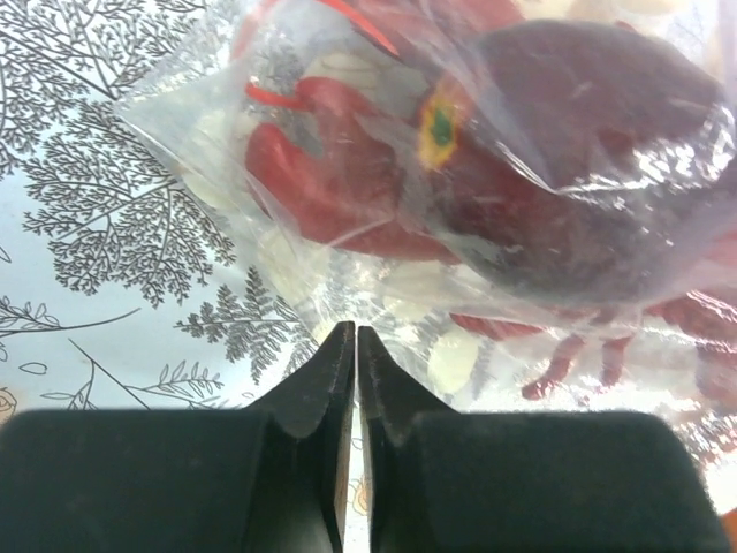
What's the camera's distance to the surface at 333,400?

8.4 centimeters

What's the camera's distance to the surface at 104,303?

14.4 centimeters

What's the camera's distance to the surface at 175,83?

13.4 centimeters

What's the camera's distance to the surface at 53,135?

12.6 centimeters

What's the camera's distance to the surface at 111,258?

14.1 centimeters

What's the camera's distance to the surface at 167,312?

15.4 centimeters

